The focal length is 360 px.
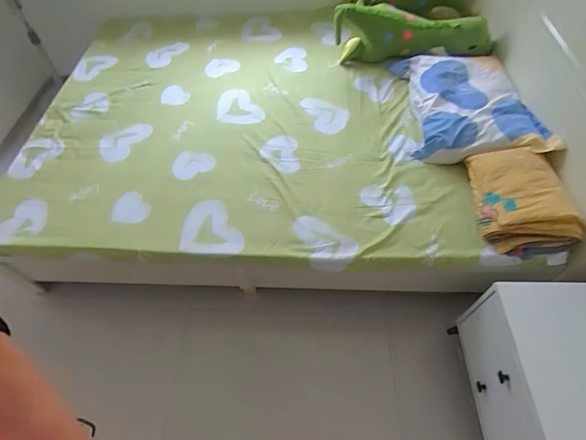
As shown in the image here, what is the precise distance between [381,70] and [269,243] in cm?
91.0

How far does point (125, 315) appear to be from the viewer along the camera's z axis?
1.486 meters

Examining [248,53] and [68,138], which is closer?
[68,138]

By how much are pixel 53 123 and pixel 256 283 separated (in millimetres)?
1038

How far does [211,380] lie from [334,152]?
1042mm

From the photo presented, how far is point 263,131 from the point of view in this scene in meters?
1.342

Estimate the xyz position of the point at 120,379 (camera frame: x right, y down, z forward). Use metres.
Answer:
(-0.698, 0.640, 1.481)

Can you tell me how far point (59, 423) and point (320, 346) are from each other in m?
1.282

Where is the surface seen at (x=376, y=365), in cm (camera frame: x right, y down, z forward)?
(31.7, 54.9, 142.2)

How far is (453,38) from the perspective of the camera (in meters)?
1.388

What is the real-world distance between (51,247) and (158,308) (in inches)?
18.21

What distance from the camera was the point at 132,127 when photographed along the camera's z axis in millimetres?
1304

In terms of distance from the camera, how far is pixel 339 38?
149.1cm

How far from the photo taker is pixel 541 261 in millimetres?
1072

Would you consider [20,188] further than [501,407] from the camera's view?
Yes

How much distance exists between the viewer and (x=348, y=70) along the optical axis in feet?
4.956

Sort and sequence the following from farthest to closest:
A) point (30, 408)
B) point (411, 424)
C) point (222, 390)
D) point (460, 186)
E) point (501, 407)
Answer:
point (222, 390), point (411, 424), point (460, 186), point (501, 407), point (30, 408)

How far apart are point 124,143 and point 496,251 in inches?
51.48

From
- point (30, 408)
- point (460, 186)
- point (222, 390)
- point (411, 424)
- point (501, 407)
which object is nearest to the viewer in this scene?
point (30, 408)

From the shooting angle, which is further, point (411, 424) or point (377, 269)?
point (411, 424)

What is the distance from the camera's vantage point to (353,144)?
1.315m

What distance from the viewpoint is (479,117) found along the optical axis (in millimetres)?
1205

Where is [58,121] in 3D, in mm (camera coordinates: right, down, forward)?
(-936, -395, 1385)
